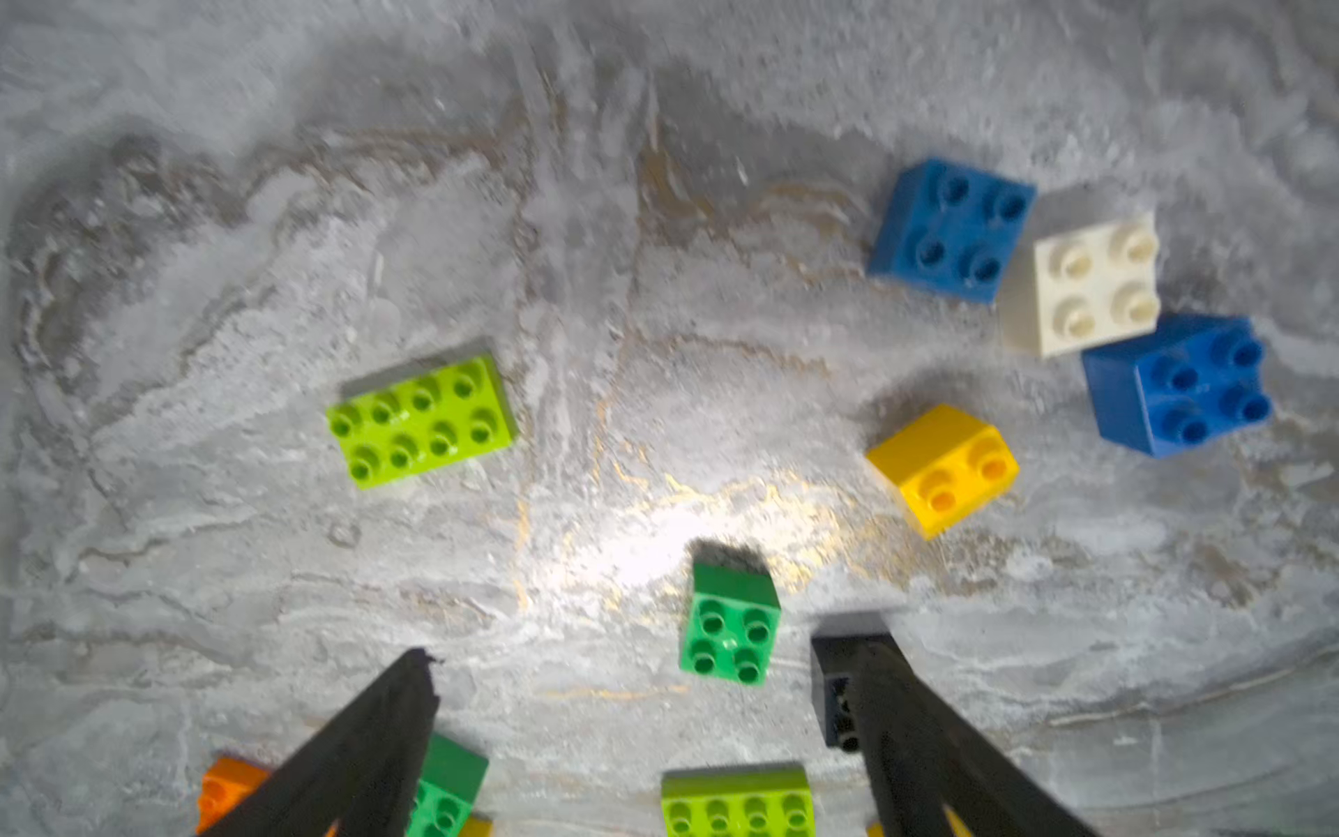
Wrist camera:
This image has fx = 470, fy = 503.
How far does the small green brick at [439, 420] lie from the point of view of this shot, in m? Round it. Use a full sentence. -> Seen from the camera, the small green brick at [439, 420] lies at a depth of 0.17 m.
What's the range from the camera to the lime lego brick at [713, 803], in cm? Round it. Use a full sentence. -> Measured from the camera, the lime lego brick at [713, 803] is 20 cm away.
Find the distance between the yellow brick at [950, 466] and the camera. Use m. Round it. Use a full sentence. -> Seen from the camera, the yellow brick at [950, 466] lies at a depth of 0.14 m.
